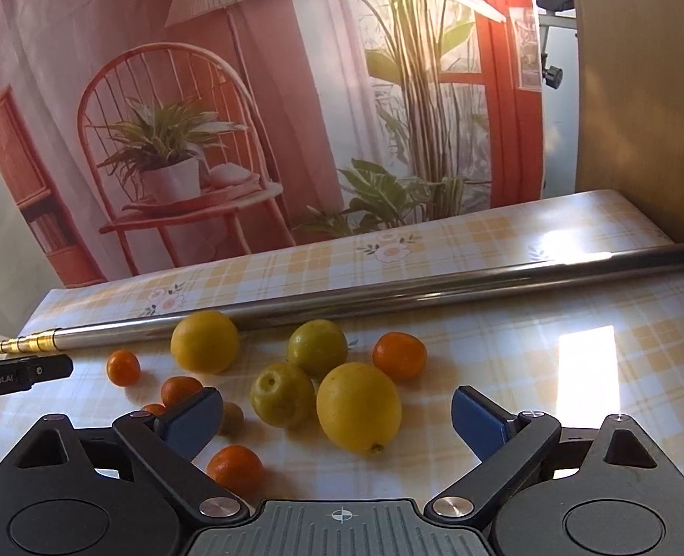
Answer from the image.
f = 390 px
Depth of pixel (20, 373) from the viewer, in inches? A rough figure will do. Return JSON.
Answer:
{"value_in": 7}
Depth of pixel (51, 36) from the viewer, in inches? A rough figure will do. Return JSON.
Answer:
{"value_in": 21}
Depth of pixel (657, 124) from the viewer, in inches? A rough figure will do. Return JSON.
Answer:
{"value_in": 14}
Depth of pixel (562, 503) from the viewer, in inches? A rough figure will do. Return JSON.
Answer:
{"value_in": 2}
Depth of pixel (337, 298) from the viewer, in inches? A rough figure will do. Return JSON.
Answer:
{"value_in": 14}
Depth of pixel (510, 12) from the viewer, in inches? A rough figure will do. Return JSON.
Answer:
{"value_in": 19}
